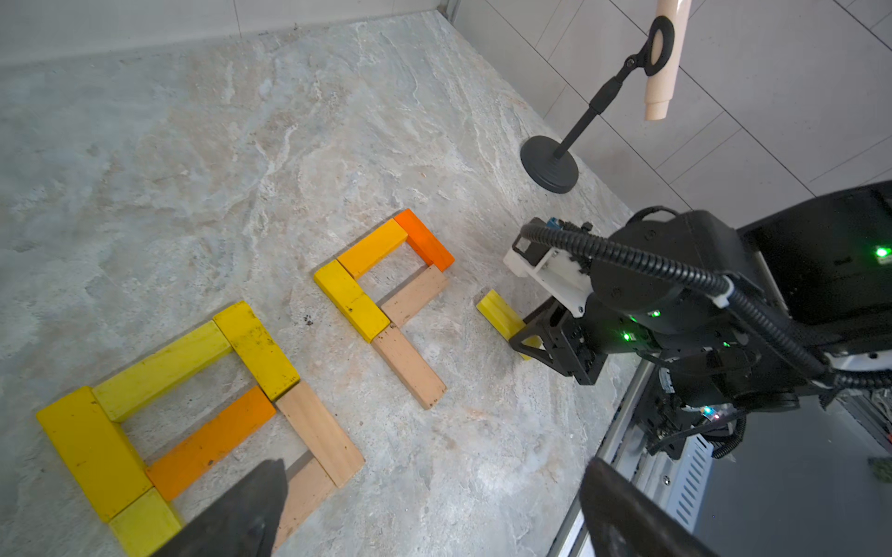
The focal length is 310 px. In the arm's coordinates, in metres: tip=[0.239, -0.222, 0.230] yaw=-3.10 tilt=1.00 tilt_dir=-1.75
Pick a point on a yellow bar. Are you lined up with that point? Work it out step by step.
Yellow bar: at (258, 351)
Where the gripper would land if lowered straight down: (354, 472)
Gap right in the image ≈ -0.095 m
Gap up in the image ≈ 0.089 m
Image right, in the arm's axes = (cos(yaw), sin(yaw)) = (cos(-3.10), sin(-3.10)) = (-0.999, -0.042)
Image up, in the arm's axes = (-sin(yaw), cos(yaw)) = (0.042, -0.999)
Move = gap right × image right + gap up × image up = -0.095 × (-0.999, -0.042) + 0.089 × (0.042, -0.999) = (0.099, -0.085) m
Goal = tip + move = (0.239, -0.222) + (0.099, -0.085) = (0.338, -0.307) m
Length of the move = √(0.099² + (-0.085)²) = 0.130 m
Lined up (within 0.02 m)? 0.130 ≥ 0.02, so no
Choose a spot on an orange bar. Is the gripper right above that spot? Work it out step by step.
Orange bar: at (190, 459)
Where the gripper would land if lowered straight down: (354, 472)
Gap right in the image ≈ -0.123 m
Gap up in the image ≈ 0.008 m
Image right, in the arm's axes = (cos(yaw), sin(yaw)) = (cos(-3.10), sin(-3.10)) = (-0.999, -0.042)
Image up, in the arm's axes = (-sin(yaw), cos(yaw)) = (0.042, -0.999)
Move = gap right × image right + gap up × image up = -0.123 × (-0.999, -0.042) + 0.008 × (0.042, -0.999) = (0.123, -0.003) m
Goal = tip + move = (0.239, -0.222) + (0.123, -0.003) = (0.362, -0.225) m
Length of the move = √(0.123² + (-0.003)²) = 0.123 m
Lined up (within 0.02 m)? 0.123 ≥ 0.02, so no
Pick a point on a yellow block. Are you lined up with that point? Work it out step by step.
Yellow block: at (125, 393)
Where the gripper would land if lowered straight down: (354, 472)
Gap right in the image ≈ -0.178 m
Gap up in the image ≈ 0.049 m
Image right, in the arm's axes = (cos(yaw), sin(yaw)) = (cos(-3.10), sin(-3.10)) = (-0.999, -0.042)
Image up, in the arm's axes = (-sin(yaw), cos(yaw)) = (0.042, -0.999)
Move = gap right × image right + gap up × image up = -0.178 × (-0.999, -0.042) + 0.049 × (0.042, -0.999) = (0.180, -0.041) m
Goal = tip + move = (0.239, -0.222) + (0.180, -0.041) = (0.419, -0.263) m
Length of the move = √(0.180² + (-0.041)²) = 0.185 m
Lined up (within 0.02 m)? 0.185 ≥ 0.02, so no
